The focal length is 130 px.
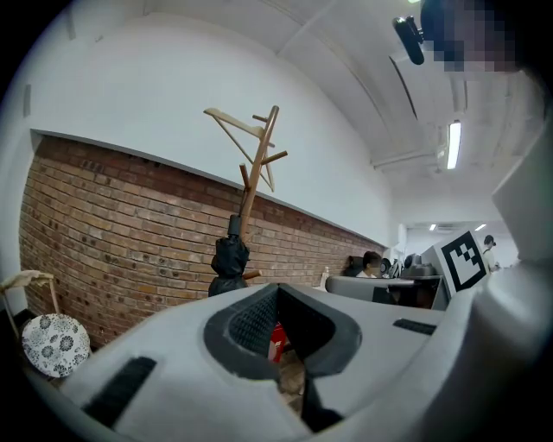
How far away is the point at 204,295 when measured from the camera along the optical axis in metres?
0.686

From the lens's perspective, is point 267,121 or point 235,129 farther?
point 235,129

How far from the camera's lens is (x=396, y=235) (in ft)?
10.158

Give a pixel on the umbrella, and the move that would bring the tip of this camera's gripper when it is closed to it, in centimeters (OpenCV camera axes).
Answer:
[229, 263], offset (-12.0, 4.9, 18.2)

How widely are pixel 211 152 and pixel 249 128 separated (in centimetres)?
34.1

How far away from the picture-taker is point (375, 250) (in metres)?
2.366

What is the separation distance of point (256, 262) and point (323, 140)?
129.6cm

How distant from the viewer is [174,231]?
2.015ft

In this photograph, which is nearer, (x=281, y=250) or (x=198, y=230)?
(x=198, y=230)

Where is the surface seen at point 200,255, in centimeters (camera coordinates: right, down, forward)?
(-44.4, 20.8, 69.1)

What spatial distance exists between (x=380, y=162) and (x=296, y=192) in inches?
84.73

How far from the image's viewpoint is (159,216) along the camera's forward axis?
0.571 m

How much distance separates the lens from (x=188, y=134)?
52.9cm

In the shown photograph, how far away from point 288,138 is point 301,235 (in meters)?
0.808

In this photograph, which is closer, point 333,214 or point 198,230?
point 198,230

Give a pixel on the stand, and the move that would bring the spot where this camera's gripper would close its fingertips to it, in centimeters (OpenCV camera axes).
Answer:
(251,186), offset (-8.7, -16.1, 28.1)

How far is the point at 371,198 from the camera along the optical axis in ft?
6.136

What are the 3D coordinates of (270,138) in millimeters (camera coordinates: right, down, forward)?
(-39, -568, 813)

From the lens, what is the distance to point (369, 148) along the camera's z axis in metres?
1.968
